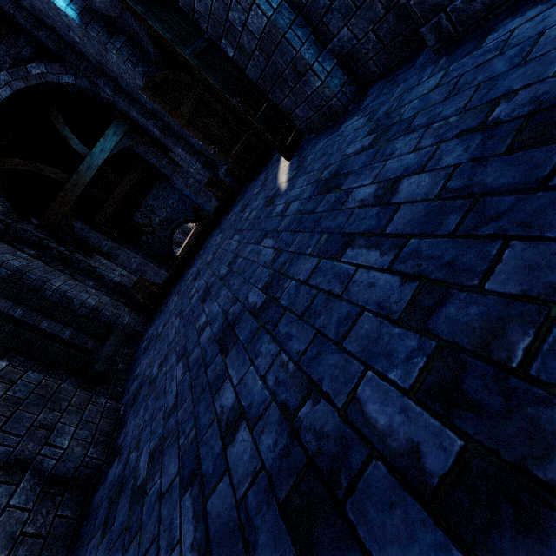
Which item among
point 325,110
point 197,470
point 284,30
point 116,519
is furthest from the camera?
point 325,110

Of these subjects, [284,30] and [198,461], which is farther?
[284,30]

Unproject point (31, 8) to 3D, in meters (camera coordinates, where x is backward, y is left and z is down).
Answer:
(-6.54, 5.79, -6.34)

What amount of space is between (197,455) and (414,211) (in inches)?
66.9

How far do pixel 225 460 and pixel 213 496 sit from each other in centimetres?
14

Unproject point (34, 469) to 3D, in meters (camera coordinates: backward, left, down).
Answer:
(-2.57, 2.25, 1.77)

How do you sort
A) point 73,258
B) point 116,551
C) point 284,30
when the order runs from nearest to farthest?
point 116,551, point 284,30, point 73,258

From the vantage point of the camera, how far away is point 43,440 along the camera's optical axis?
8.48ft

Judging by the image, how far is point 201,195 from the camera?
588 inches

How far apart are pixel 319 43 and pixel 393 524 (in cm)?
368

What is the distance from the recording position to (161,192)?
1719 cm

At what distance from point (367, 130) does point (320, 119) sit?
136 centimetres

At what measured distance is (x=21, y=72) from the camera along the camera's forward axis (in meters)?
7.17

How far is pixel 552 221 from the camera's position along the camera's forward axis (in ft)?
2.53

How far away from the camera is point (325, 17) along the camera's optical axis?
2598 mm

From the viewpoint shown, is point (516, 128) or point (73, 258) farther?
point (73, 258)

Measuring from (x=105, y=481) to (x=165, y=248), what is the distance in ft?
54.0

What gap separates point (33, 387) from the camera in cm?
305

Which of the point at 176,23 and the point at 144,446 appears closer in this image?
the point at 144,446

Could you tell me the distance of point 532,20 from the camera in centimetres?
137

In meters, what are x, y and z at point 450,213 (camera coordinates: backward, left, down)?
(-1.08, -0.67, -0.25)

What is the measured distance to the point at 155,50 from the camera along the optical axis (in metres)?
4.87

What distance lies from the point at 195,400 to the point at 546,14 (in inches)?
114
